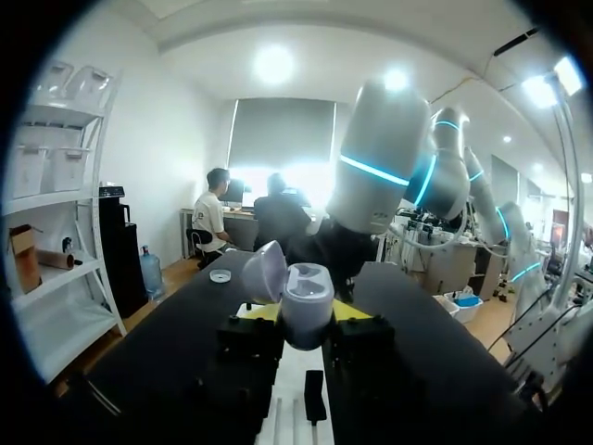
| depth of pixel (192, 261) | 2.2 meters |
| lens-to-pixel (365, 133) distance | 0.2 meters |
| pixel (171, 163) distance from pixel (208, 268) | 2.0 meters |
| sensor-to-pixel (208, 268) distance | 0.5 meters |
